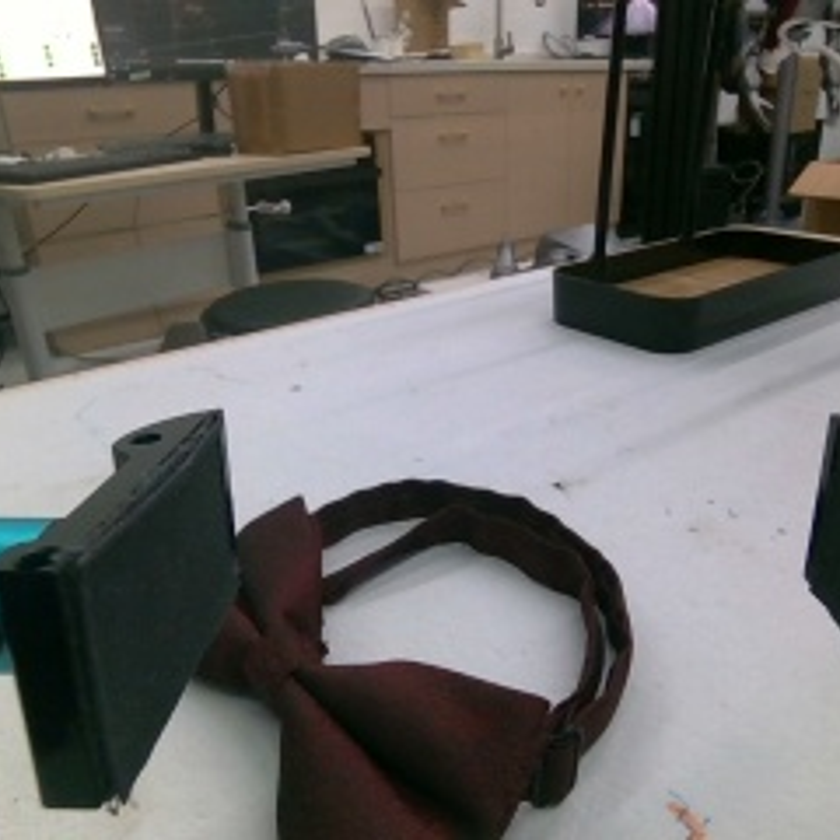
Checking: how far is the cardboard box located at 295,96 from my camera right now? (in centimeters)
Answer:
157.1 cm.
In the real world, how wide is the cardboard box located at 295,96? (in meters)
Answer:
0.171 m.
